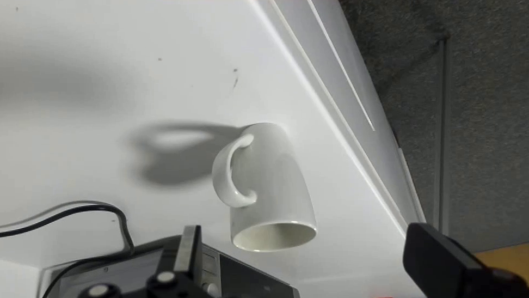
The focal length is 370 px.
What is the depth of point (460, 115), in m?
1.824
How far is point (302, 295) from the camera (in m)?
1.006
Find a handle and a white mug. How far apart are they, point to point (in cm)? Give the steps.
Handle: at (238, 200), depth ≈ 27.5 cm
White mug: at (260, 187), depth ≈ 29.3 cm
Offset in the image plane ≈ 2.0 cm
Depth offset = 29.3 − 27.5 = 1.8 cm
Total distance = √(offset in the image plane² + depth offset²) = √(2.0² + 1.8²) = 2.7 cm
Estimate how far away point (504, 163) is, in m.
2.253
